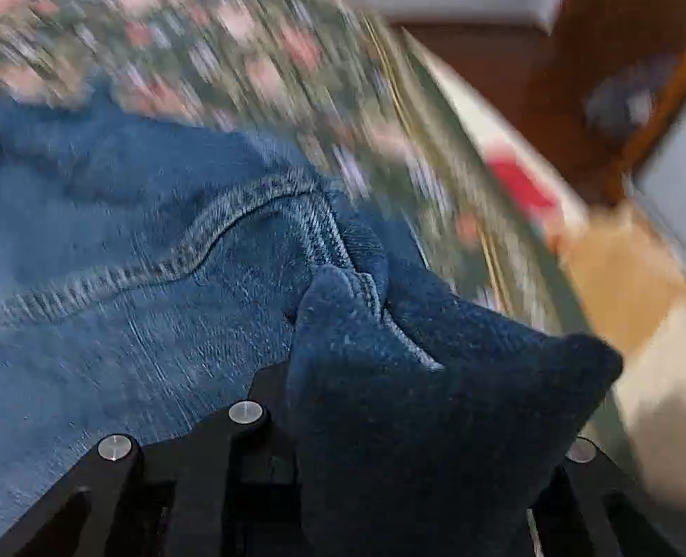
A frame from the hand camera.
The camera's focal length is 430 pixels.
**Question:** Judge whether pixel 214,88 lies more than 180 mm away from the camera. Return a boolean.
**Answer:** true

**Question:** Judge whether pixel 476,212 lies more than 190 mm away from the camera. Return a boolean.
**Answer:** true

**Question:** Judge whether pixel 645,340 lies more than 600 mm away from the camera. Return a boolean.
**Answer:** false

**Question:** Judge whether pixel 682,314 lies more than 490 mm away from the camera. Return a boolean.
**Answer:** false

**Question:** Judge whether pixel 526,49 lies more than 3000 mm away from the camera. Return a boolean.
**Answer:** false

